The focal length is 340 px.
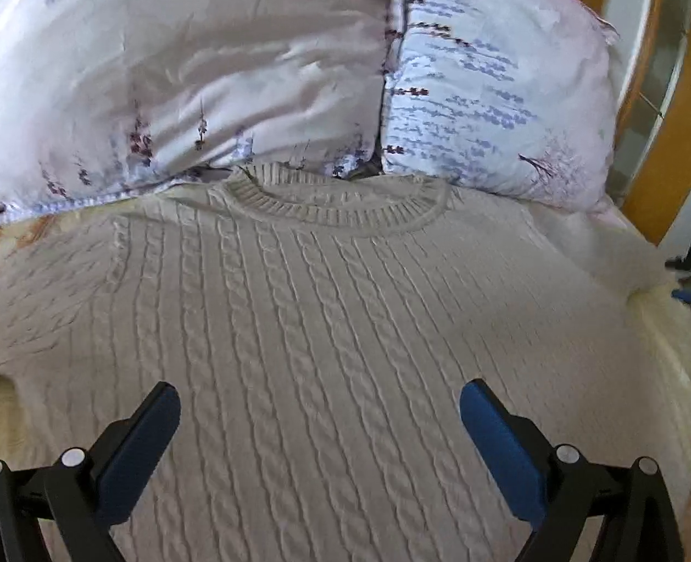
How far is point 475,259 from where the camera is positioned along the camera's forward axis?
281mm

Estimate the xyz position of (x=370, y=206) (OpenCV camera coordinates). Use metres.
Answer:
(0.023, -0.067, 0.298)

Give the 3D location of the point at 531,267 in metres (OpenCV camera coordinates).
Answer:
(0.178, -0.014, 0.287)

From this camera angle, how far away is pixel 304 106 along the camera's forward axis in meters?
0.28

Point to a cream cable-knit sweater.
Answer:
(313, 329)

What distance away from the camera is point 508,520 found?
0.425 ft

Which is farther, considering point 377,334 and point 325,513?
point 377,334

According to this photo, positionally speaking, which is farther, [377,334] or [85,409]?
[377,334]

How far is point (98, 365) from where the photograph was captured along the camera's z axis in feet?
0.49

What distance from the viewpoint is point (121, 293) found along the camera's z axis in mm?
188

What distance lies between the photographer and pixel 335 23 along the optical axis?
0.26 meters

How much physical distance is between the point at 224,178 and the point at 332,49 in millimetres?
167

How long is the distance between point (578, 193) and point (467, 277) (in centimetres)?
28.3

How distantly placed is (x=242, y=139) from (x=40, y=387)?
0.817 feet

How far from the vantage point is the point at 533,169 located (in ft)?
1.13

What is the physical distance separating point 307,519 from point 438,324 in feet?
0.48

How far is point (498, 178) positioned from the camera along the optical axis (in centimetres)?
34.6
